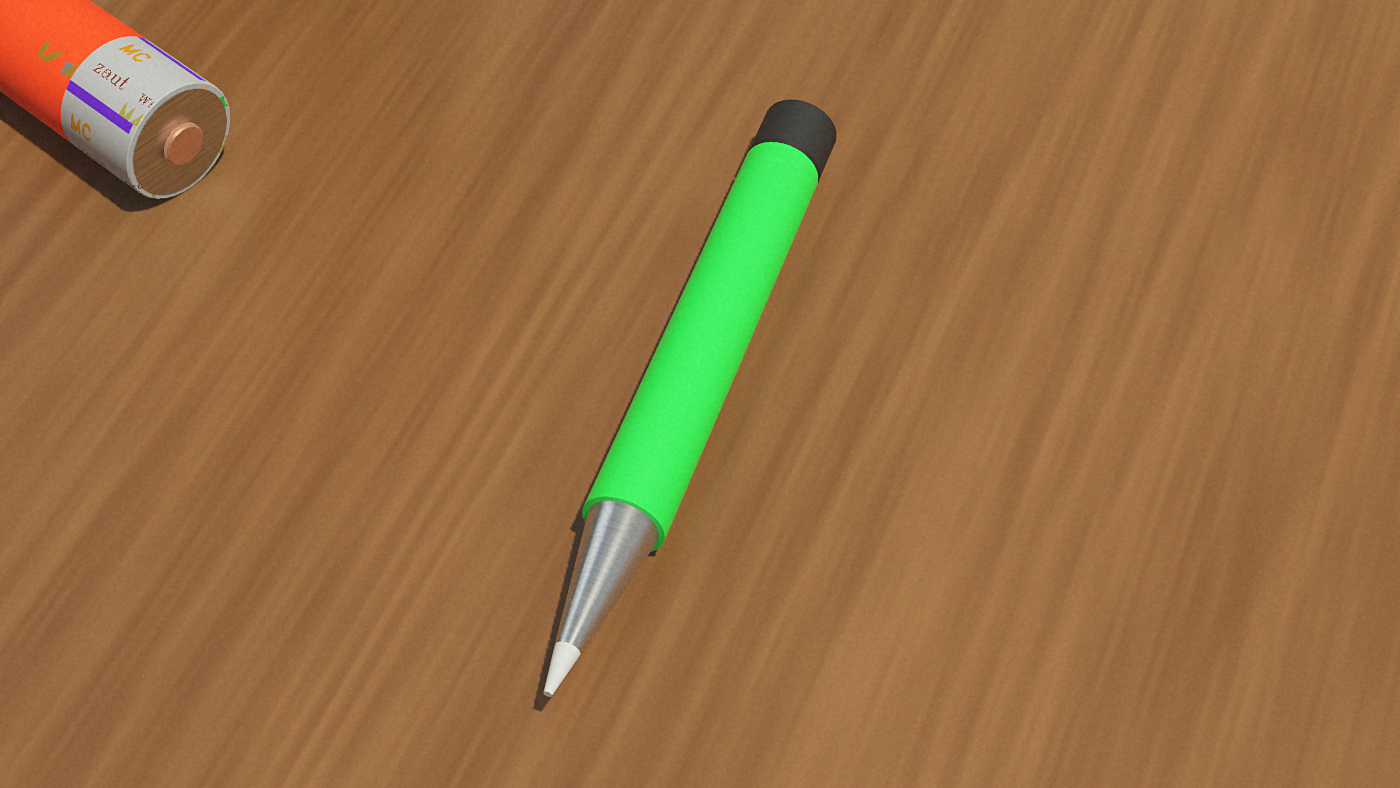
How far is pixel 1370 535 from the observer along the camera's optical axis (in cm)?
30.6

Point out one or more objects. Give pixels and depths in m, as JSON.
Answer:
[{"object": "marker", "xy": [692, 370], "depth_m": 0.309}]

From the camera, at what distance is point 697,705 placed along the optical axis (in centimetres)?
28.8

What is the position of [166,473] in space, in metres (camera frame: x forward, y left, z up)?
(0.311, 0.078, -0.012)

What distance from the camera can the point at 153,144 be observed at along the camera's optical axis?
335 millimetres

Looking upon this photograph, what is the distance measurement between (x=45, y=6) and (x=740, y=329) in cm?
12.7

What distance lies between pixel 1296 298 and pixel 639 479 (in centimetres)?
11.3

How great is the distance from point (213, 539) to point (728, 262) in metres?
0.086

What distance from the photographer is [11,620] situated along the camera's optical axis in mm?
295

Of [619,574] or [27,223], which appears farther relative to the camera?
[27,223]

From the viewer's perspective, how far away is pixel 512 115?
0.359m

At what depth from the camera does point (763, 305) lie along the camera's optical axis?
1.063 ft

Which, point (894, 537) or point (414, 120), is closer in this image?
point (894, 537)

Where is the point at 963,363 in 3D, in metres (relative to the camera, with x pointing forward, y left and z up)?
(0.326, -0.040, 0.005)

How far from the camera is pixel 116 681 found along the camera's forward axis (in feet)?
0.949

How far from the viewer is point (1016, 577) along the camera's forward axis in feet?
0.988

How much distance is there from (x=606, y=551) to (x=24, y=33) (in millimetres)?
135
